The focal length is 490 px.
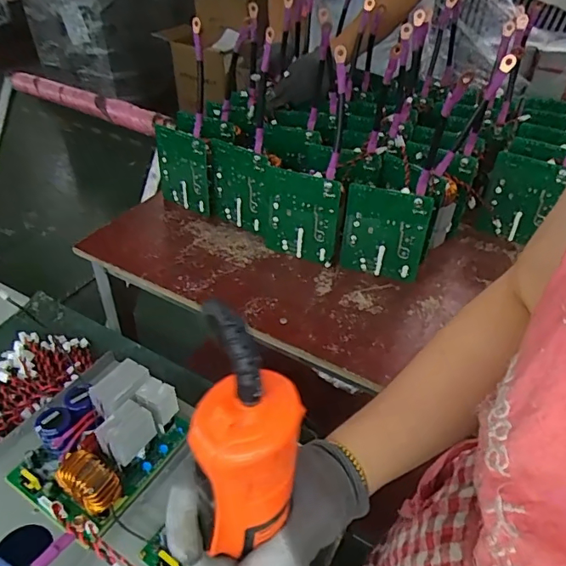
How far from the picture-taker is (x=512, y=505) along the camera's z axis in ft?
0.650

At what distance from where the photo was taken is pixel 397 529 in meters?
0.418

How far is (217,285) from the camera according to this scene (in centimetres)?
75.0

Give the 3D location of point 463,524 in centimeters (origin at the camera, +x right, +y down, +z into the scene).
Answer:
(12.5, 16.7, 33.7)

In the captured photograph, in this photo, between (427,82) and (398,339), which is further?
(427,82)

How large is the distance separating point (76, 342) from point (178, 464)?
1.014ft

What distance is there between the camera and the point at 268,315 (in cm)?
71.2

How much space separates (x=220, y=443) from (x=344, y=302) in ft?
1.837

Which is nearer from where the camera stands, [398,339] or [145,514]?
[145,514]

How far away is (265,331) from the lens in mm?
689

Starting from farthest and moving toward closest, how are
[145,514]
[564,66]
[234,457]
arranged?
[564,66] → [145,514] → [234,457]

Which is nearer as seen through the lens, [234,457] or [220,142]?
[234,457]

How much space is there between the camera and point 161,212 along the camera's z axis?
0.895 m

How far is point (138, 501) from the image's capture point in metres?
0.479

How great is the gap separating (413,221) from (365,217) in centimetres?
7.0

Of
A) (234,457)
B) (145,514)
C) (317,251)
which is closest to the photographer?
(234,457)

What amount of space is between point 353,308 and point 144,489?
1.250ft

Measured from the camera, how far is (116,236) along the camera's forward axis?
82.3 cm

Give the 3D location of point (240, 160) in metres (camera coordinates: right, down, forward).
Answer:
(-0.070, -0.200, 0.793)

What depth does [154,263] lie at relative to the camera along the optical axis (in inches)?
30.98

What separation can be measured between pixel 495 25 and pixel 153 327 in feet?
5.528

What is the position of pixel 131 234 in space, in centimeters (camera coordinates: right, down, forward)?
(-26.0, -8.2, 83.4)

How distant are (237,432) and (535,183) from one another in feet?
2.548
